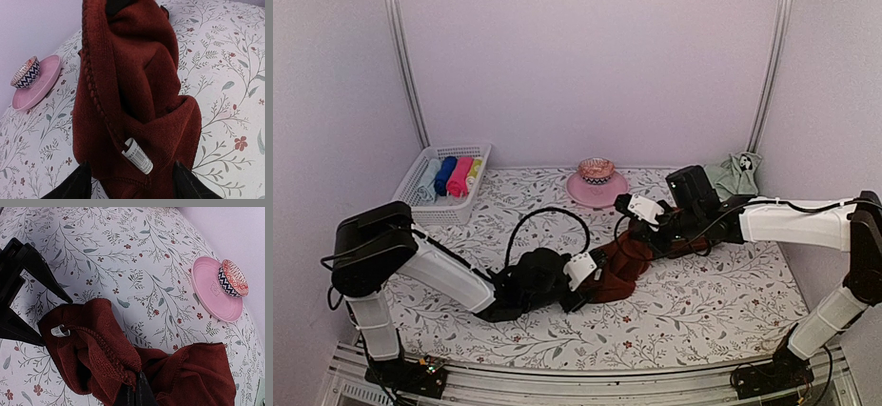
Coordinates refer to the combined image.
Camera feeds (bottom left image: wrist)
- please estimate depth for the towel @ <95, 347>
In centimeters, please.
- About 11 centimeters
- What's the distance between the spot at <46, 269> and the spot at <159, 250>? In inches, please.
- About 11 inches
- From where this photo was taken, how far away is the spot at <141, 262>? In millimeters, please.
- About 312 millimeters
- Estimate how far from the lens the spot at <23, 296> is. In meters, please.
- About 0.21 meters
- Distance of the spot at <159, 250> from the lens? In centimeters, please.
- About 34 centimeters
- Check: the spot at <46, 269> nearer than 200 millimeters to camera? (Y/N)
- Y
